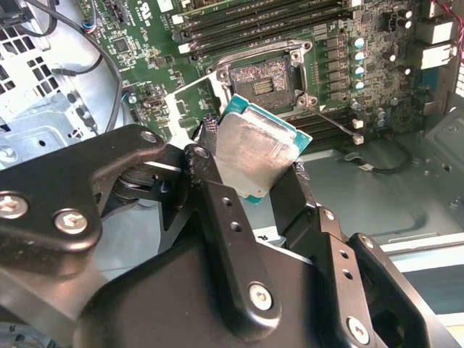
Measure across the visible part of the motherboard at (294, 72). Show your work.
Real size ≈ 30.2 cm
Endpoints: (121, 72), (436, 72)
Size in pixels = 436 - 121 = 315 px
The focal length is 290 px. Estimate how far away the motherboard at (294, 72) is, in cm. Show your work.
Depth = focal length * real size / size in pixels = 290 * 30.2 / 315 = 27.8 cm
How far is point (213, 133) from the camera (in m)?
0.135
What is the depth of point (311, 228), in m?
0.111
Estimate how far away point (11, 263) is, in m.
0.055
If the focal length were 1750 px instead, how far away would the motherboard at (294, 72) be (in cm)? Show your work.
Depth = focal length * real size / size in pixels = 1750 * 30.2 / 315 = 167.8 cm
